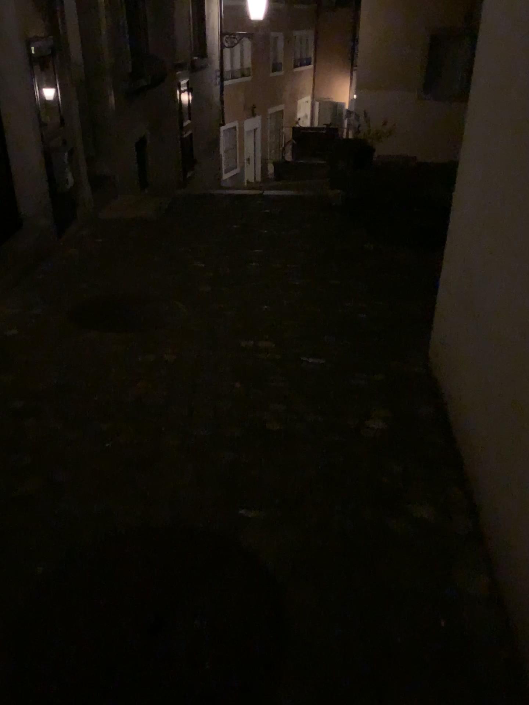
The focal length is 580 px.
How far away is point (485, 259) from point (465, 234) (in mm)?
304

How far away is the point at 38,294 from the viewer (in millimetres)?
3779

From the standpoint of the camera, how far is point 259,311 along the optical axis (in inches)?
144

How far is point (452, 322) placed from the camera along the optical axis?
2406 mm

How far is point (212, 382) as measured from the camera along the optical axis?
2756 millimetres

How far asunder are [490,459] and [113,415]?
1490mm

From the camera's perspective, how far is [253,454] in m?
2.24

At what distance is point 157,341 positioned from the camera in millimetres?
3168

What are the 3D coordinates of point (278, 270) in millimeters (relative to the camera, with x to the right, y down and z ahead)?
(117, -587, 4555)

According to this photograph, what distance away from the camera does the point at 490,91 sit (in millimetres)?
1979

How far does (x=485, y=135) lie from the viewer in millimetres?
2031

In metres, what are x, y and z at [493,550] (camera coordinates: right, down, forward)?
(0.67, 0.60, 1.71)

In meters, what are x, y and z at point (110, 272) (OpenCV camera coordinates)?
(-1.14, -0.54, 4.33)

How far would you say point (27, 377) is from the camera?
2.72 meters
